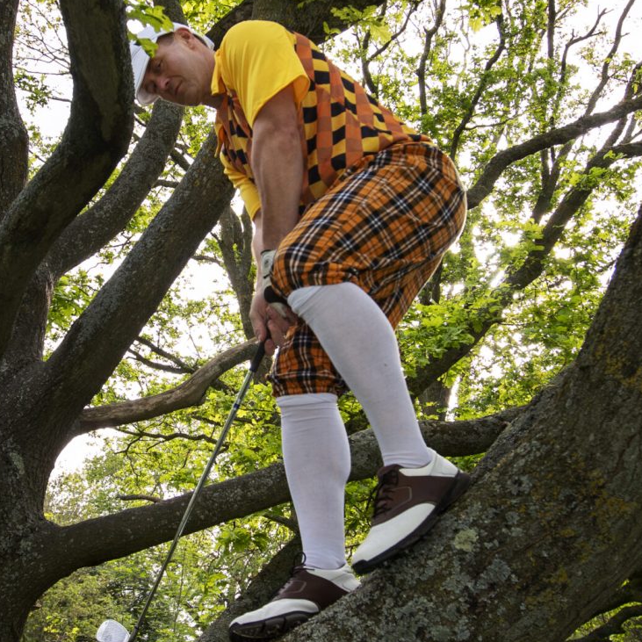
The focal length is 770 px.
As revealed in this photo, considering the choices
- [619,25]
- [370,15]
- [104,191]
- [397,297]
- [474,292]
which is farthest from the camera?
[619,25]

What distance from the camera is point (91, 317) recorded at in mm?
4479

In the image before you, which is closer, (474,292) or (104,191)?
(104,191)

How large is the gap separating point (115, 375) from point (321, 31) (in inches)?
328

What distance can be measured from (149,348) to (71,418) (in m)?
7.46

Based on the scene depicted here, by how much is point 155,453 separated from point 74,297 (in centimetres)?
337

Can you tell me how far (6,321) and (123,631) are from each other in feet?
4.15

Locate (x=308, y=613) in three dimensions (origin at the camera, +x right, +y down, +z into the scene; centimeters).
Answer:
(-3, 77, 206)

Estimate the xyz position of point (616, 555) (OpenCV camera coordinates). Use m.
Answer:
(0.58, 0.46, 1.53)

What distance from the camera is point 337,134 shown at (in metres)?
2.23

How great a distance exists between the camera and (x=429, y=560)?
1633 millimetres

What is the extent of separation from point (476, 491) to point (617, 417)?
0.34 meters

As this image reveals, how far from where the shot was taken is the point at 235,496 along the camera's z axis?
4.00 meters

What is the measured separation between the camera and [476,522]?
1630 mm

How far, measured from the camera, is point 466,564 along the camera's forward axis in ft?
5.19

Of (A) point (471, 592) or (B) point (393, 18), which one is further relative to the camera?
(B) point (393, 18)

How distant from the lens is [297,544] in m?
5.26

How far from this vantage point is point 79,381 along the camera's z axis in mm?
4529

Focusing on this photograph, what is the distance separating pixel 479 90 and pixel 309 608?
370 inches

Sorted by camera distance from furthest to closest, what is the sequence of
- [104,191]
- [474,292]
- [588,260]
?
[588,260]
[474,292]
[104,191]

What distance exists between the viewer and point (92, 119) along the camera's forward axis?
2274 mm

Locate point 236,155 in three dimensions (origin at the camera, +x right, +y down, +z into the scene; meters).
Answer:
(-0.31, -0.60, 2.75)

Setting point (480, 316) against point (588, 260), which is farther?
point (588, 260)
